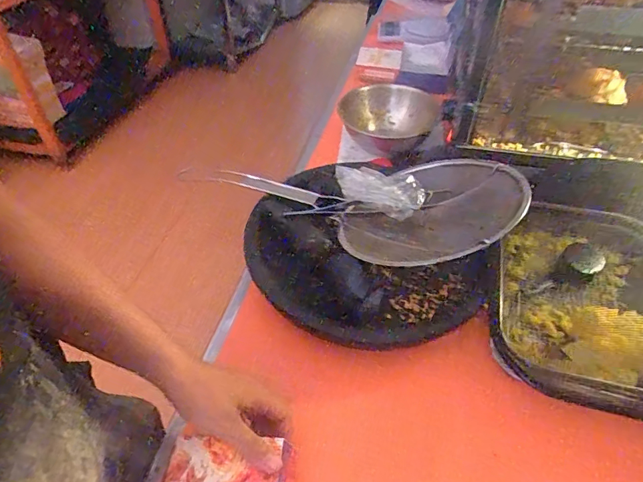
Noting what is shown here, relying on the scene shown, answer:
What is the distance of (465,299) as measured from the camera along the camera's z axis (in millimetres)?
559

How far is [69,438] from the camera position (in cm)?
32.3

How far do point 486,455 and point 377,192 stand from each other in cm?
34.7

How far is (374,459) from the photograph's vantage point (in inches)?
21.70

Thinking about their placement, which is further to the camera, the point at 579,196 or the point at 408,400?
the point at 579,196

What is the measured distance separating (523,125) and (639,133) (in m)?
0.160

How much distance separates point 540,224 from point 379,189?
0.878ft

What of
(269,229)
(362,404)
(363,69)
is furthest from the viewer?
(363,69)

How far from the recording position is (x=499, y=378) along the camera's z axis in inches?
20.48

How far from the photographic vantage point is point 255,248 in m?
0.597

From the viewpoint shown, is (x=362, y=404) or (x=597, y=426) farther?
(x=362, y=404)

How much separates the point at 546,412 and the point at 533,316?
14.3 cm

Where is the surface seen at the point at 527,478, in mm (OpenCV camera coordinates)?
(230, 265, 492)

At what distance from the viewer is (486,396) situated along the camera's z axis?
1.704ft

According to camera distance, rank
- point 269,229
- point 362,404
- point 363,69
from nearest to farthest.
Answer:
point 362,404, point 269,229, point 363,69

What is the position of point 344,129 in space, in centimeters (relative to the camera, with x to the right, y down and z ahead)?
(4.5, -22.0, 86.9)

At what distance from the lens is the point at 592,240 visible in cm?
66.1

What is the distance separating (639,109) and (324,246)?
495mm

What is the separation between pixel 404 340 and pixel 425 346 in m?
0.027

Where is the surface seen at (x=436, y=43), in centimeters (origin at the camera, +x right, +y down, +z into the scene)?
(30.3, -52.1, 116.1)

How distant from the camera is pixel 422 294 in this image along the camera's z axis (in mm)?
577

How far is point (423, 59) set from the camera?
1234 mm
